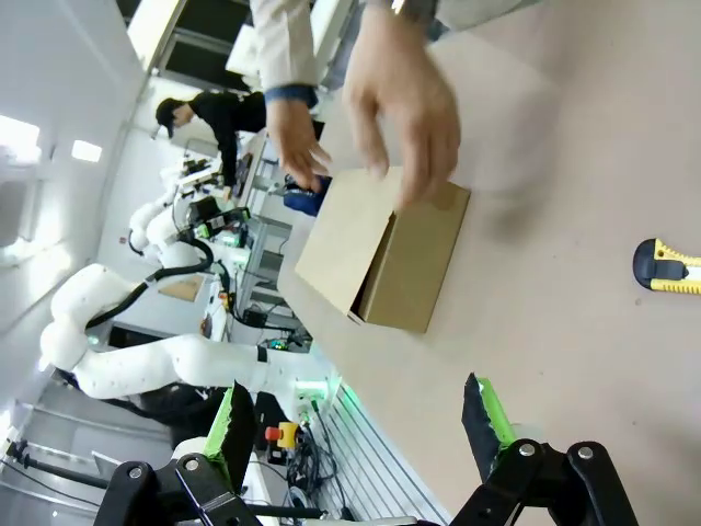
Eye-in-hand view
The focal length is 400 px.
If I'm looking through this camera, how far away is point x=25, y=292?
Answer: 104.9 inches
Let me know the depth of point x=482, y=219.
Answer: 17.0 inches
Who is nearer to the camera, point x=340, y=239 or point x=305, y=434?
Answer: point x=340, y=239
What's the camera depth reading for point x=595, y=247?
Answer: 11.4 inches
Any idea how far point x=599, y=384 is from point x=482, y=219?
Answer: 9.1 inches
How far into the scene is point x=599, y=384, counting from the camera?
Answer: 10.2 inches
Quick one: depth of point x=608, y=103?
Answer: 11.4 inches
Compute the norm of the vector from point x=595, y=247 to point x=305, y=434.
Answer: 34.7 inches
